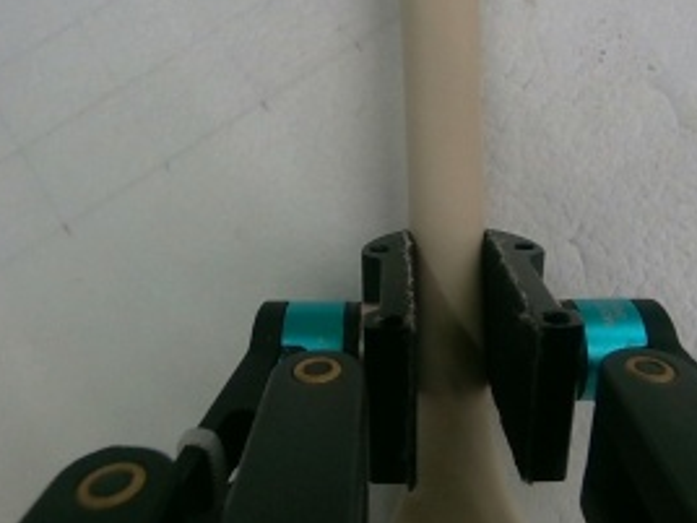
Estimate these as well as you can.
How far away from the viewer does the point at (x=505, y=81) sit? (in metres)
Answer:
The point at (x=505, y=81) sits about 0.118 m away.
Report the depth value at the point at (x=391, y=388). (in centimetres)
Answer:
About 7.1 cm from the camera.
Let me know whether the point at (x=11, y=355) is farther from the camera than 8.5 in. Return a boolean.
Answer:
False
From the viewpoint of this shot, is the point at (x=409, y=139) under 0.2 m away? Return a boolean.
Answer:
True
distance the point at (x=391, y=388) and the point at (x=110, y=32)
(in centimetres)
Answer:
Looks like 10.4 cm.
